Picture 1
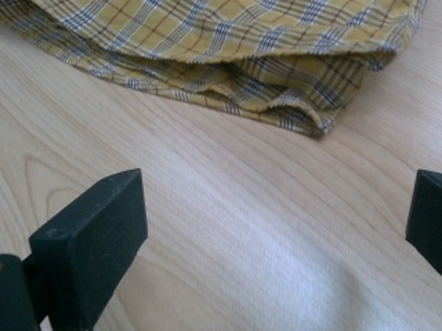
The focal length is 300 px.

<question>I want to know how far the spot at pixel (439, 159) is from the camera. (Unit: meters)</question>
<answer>0.148 metres</answer>
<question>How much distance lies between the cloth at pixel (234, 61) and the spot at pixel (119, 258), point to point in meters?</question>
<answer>0.138 metres</answer>
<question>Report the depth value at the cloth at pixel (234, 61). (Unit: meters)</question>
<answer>0.182 metres</answer>
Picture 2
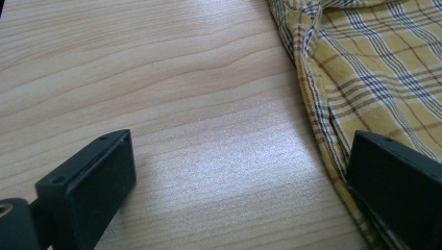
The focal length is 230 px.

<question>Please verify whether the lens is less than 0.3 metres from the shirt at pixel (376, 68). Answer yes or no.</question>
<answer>Yes</answer>
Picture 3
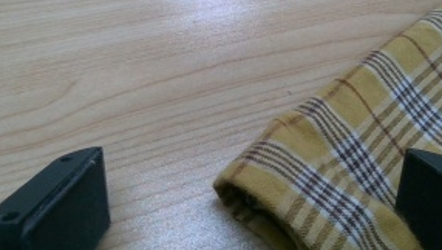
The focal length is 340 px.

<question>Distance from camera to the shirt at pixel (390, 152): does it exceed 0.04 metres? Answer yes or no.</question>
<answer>Yes</answer>
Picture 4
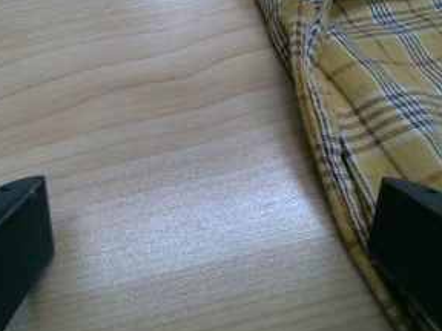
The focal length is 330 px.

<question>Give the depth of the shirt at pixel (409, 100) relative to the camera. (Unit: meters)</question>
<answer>0.120 metres</answer>
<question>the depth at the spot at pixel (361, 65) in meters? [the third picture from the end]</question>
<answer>0.116 metres</answer>
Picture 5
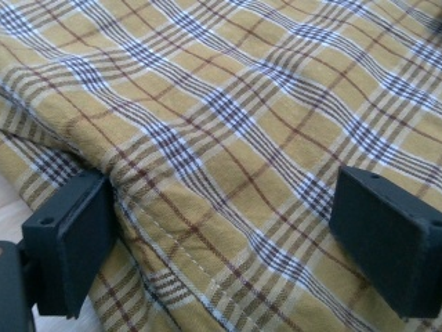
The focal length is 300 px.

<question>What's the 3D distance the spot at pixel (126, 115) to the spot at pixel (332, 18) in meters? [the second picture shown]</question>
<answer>0.134 metres</answer>
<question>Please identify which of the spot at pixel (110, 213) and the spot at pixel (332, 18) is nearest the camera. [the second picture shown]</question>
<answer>The spot at pixel (110, 213)</answer>
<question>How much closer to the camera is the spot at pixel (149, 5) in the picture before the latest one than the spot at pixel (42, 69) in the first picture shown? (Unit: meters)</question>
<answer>0.067 metres</answer>
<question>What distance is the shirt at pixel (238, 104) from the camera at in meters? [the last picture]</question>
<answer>0.115 metres</answer>
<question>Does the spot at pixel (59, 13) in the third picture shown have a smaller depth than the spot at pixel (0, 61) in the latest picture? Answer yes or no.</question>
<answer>No</answer>
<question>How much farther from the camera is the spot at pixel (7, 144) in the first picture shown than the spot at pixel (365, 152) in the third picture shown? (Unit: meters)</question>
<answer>0.079 metres</answer>
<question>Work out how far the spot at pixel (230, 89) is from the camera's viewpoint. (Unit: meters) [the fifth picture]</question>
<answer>0.118 metres</answer>
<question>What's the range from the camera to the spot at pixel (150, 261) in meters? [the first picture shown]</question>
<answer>0.129 metres</answer>
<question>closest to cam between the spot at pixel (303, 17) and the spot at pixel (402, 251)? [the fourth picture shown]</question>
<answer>The spot at pixel (402, 251)</answer>
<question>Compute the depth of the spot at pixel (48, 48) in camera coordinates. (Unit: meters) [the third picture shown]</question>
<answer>0.135 metres</answer>
